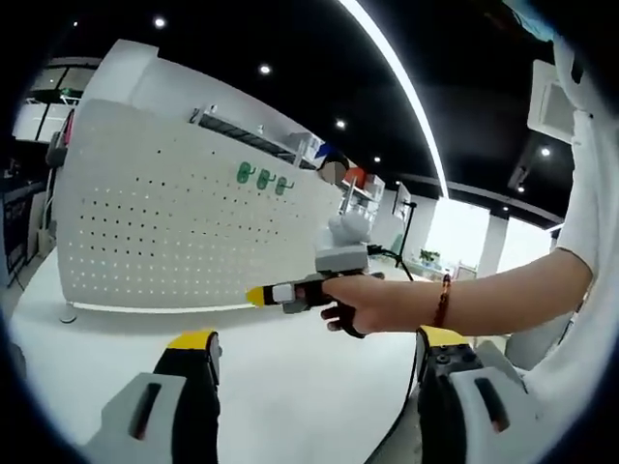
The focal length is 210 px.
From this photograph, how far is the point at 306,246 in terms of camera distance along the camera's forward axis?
0.586m

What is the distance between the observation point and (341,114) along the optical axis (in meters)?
3.092

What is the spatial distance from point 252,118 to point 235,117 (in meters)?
0.304

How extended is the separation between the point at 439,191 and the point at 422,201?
600 millimetres

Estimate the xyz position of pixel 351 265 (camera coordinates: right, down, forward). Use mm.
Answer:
(44, 34, 237)

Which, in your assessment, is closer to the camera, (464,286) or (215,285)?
(464,286)

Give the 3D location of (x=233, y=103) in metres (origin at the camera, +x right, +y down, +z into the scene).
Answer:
(-1.155, -1.910, 2.328)

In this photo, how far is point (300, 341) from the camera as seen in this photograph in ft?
1.326

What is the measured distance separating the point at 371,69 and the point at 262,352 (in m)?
2.836

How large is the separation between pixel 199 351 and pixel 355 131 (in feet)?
13.717

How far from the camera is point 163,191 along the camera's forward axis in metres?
0.279

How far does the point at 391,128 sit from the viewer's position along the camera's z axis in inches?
121.34

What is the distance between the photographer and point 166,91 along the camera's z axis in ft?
5.085

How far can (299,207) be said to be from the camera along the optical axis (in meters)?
0.525

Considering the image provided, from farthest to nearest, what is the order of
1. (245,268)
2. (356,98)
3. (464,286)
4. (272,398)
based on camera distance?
(356,98)
(245,268)
(272,398)
(464,286)

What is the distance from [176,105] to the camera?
5.703 ft

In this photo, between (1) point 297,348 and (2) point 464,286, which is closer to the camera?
(2) point 464,286
